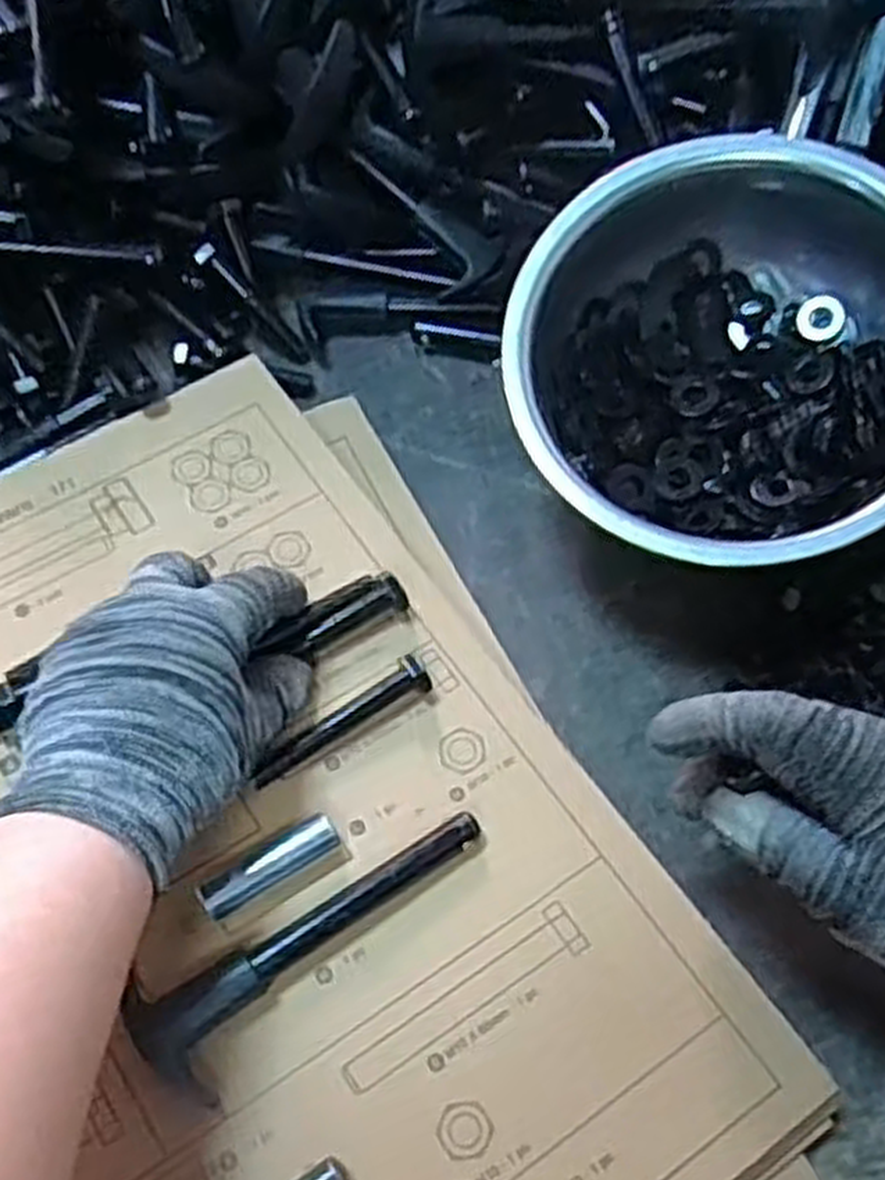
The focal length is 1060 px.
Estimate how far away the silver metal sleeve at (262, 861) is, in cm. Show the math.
Endpoints: (202, 906), (336, 828)
True size ≈ 5.4 cm
Size in the image = √((336 - 202)² + (906 - 828)²) = 155 px
Distance from the camera = focal length × true size / size in the image = 1060 × 5.4 / 155 = 36.9 cm
